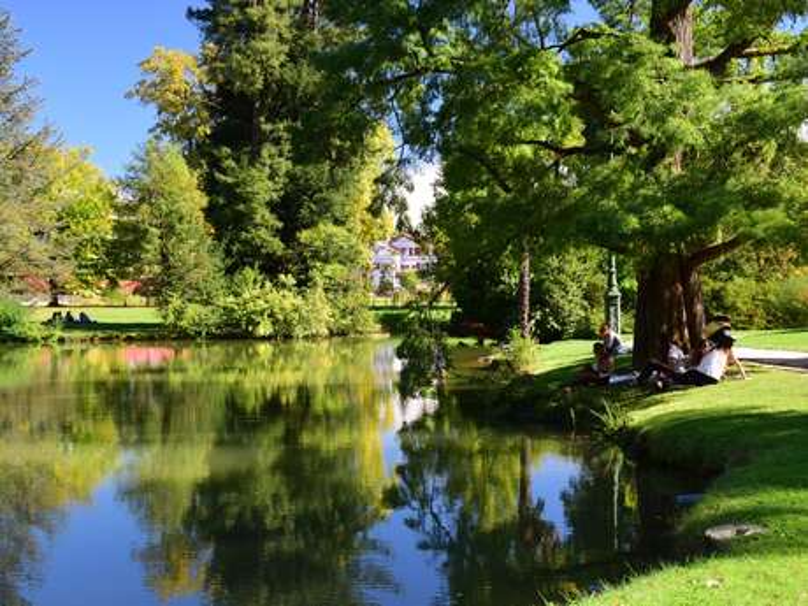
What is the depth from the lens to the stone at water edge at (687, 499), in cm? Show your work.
Edge pixels: (674, 499), (703, 496)
True size parallel to the image plane ≈ 31.1 cm
Size in pixels = √((703 − 674)² + (499 − 496)²) = 29 px
Focal length ≈ 940 px
Distance from the camera = focal length × true size / size in pixels = 940 × 31.1 / 29 = 1008.1 cm
